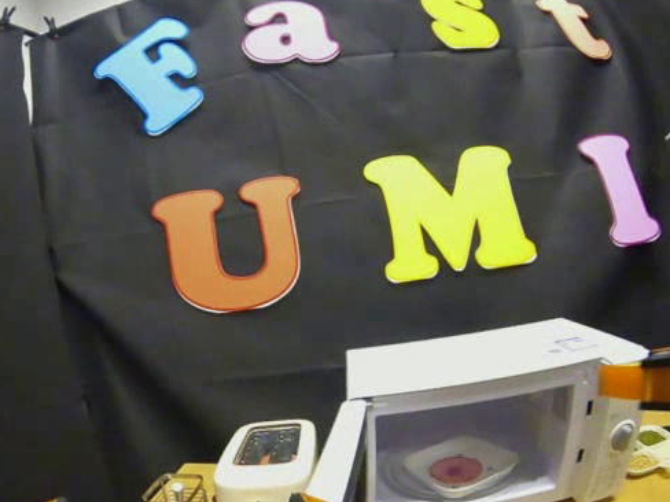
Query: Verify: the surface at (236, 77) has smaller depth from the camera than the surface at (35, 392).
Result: No.
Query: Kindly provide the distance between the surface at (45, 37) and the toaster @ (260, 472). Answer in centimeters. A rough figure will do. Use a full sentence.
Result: The distance from the surface at (45, 37) to the toaster @ (260, 472) is 124 cm.
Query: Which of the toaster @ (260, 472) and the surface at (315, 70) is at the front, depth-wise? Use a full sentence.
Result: Of the toaster @ (260, 472) and the surface at (315, 70), the camera is closer to the toaster @ (260, 472).
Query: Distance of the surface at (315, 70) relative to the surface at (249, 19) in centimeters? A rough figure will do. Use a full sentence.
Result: distance from the surface at (249, 19) to the surface at (315, 70) is roughly 23 cm
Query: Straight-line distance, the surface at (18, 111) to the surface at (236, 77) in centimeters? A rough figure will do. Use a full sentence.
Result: Measured in 3D, the distance from the surface at (18, 111) to the surface at (236, 77) is 50 cm.
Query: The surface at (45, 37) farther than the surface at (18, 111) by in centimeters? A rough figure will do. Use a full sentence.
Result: In this image, the surface at (45, 37) is behind the surface at (18, 111) by roughly 12 cm.
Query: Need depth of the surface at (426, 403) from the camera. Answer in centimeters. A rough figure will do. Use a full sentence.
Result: The estimated depth of the surface at (426, 403) from the camera is 45 cm.
